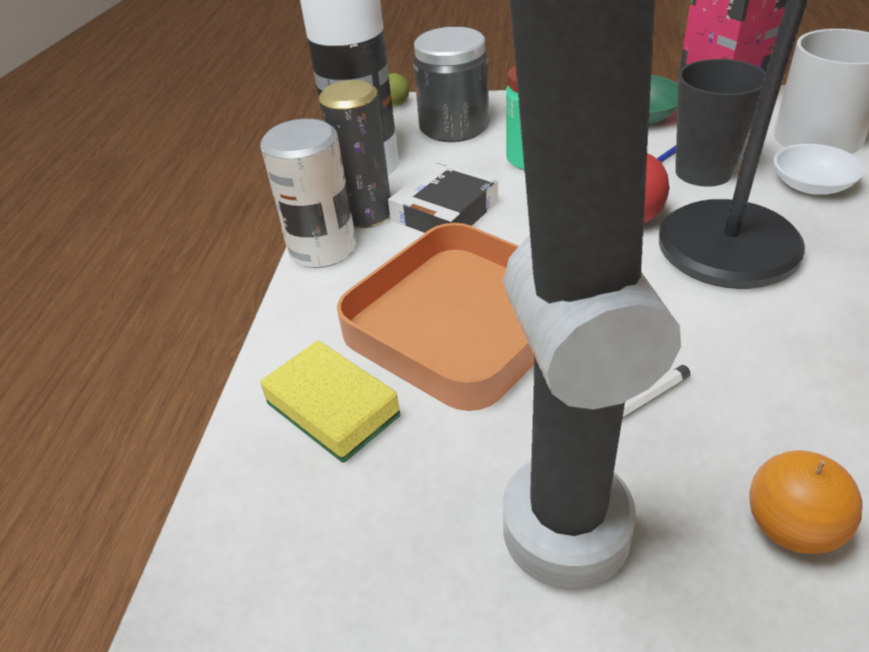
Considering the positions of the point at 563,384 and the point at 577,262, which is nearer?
the point at 577,262

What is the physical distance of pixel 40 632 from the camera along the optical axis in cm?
115.2

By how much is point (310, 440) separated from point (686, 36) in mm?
634

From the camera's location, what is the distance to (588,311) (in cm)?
28.8

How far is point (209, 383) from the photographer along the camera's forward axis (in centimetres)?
154.0

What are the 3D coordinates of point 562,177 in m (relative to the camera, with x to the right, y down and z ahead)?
(0.046, -0.053, 0.256)

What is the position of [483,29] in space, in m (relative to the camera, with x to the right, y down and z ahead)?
(0.202, -1.211, 2.936)

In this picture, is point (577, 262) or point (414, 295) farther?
point (414, 295)

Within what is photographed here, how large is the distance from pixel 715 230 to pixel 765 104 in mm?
129

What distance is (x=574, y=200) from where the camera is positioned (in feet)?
0.857

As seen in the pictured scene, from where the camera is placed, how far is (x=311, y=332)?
610mm

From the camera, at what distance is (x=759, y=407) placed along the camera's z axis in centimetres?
51.7

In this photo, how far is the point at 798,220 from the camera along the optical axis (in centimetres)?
67.9

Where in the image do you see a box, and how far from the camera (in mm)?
[444, 198], 701 mm

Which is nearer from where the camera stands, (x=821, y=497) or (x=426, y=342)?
(x=821, y=497)

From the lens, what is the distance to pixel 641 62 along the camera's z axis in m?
0.232

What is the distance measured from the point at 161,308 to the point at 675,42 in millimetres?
2106

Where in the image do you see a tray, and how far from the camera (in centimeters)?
(442,318), 60.8 centimeters

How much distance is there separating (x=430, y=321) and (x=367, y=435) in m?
0.133
